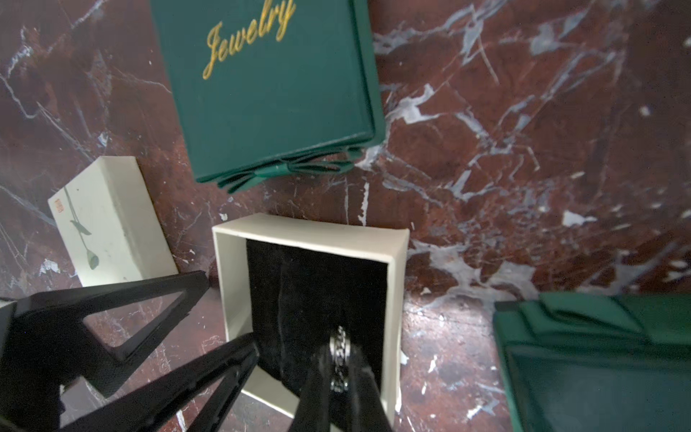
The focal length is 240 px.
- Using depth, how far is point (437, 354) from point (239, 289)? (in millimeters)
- 106 millimeters
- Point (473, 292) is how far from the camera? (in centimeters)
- 10.8 centimeters
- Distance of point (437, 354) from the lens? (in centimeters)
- 12.0 centimeters
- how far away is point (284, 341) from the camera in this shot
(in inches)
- 4.8 inches
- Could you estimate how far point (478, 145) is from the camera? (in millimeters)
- 97 millimeters
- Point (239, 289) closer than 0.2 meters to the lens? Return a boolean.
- true
